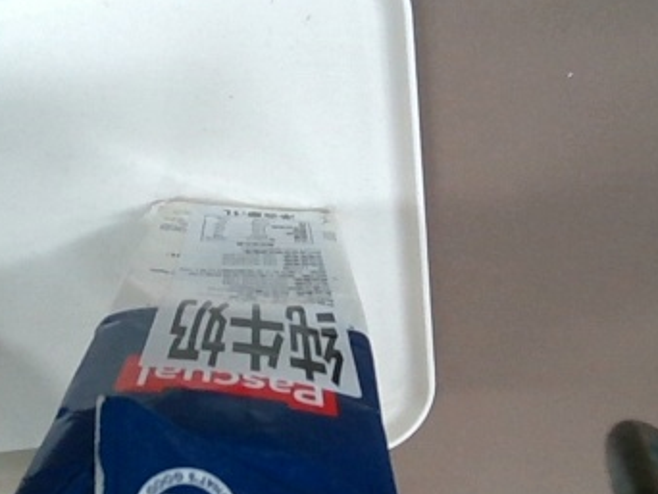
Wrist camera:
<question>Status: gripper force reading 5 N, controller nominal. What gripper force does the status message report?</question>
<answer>The reported gripper force is 5 N.</answer>
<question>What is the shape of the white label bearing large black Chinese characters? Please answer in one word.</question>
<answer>Rectangular</answer>
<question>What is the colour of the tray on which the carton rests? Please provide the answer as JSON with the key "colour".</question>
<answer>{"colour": "white"}</answer>
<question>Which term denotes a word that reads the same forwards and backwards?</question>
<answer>Such a word is called a palindrome.</answer>
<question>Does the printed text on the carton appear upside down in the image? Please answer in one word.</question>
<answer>Yes</answer>
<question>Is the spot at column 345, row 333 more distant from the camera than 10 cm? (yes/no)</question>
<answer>Yes</answer>
